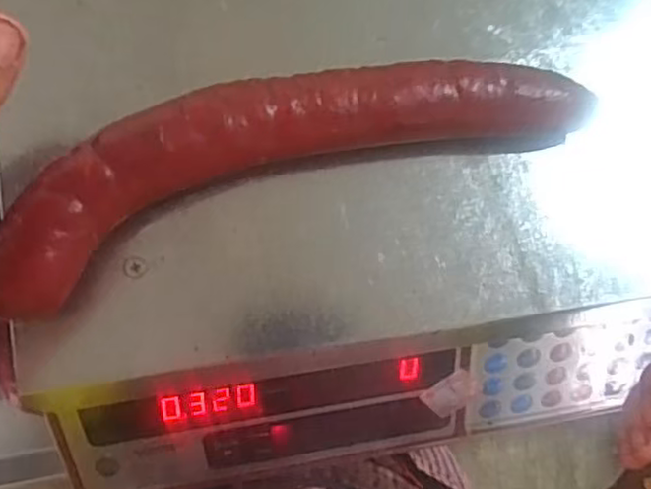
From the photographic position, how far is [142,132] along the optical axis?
0.282 metres

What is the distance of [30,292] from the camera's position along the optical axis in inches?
10.92

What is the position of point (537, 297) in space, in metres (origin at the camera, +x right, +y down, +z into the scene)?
(0.104, 0.026, 0.324)

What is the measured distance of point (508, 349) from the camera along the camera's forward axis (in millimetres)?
360

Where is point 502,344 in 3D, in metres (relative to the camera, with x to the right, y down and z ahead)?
(0.096, 0.054, 0.357)

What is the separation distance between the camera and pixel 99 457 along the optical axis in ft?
1.145

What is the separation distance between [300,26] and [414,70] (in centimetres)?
7.0

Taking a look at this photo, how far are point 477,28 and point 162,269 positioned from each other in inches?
7.74

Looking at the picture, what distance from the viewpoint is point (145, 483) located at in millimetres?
367

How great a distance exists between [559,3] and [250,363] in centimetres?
24.0

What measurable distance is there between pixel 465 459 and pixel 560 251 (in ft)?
3.392

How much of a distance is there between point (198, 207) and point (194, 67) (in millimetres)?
70

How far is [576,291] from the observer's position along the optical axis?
0.325m

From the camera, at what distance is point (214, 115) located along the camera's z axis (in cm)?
28.5

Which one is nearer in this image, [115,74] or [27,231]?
[27,231]

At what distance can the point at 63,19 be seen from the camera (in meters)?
0.321

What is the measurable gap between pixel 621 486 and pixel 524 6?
9.54 inches

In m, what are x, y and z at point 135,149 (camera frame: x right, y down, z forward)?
(-0.079, -0.039, 0.280)

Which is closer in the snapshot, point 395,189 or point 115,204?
point 115,204

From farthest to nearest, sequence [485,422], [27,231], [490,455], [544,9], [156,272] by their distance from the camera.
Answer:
[490,455] → [485,422] → [544,9] → [156,272] → [27,231]

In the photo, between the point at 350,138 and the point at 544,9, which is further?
the point at 544,9

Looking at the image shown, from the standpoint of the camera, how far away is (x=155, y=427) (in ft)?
1.136

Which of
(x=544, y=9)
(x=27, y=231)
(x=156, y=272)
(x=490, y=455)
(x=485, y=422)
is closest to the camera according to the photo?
(x=27, y=231)
